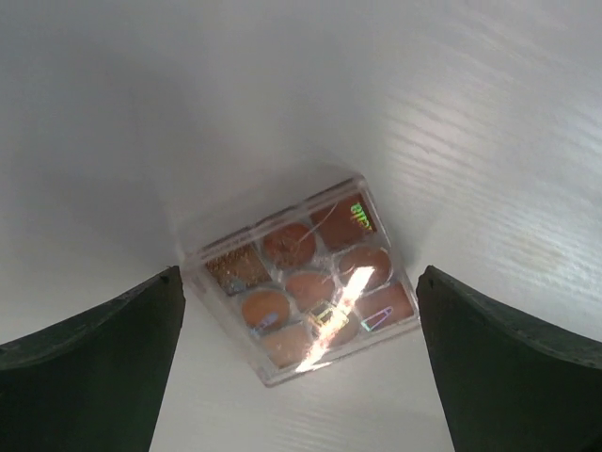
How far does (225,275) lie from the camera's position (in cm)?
15.2

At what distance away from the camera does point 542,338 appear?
8.3 cm

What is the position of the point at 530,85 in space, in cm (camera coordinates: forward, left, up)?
(12.8, -7.3, 4.5)

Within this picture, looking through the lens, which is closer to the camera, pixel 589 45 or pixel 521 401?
pixel 521 401

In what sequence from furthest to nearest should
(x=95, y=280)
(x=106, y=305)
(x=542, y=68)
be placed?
(x=95, y=280) → (x=542, y=68) → (x=106, y=305)

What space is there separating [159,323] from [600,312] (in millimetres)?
178

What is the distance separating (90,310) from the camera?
10.2 cm

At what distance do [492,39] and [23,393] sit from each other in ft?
0.470

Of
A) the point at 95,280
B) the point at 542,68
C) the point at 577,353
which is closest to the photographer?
the point at 577,353

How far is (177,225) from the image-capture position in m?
0.143

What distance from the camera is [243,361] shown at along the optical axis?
0.563ft

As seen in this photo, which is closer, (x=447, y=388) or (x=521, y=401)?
(x=521, y=401)

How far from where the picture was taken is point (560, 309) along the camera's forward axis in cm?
16.9

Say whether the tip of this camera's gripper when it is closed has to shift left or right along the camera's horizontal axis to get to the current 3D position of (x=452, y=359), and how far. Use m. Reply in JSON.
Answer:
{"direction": "right", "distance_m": 0.043}

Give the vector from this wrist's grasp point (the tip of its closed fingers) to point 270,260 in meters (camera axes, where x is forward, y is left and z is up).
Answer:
(0.000, 0.011, 0.004)

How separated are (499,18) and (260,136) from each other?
8.0 cm

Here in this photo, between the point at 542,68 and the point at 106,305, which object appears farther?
the point at 542,68

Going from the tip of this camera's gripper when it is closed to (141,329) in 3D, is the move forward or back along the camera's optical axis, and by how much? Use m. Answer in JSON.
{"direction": "back", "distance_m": 0.039}

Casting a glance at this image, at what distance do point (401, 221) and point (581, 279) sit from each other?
0.273ft

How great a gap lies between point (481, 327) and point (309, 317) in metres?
0.078

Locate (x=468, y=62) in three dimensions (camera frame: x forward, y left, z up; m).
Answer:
(0.124, -0.052, 0.050)

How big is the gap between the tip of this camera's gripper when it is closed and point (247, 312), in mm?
29

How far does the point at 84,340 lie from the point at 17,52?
89mm

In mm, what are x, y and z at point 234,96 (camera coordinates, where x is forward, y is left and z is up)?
(125, 20, 40)

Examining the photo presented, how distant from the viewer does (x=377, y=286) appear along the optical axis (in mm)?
157

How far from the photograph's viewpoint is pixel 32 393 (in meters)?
0.066

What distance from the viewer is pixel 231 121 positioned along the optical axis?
0.128 m
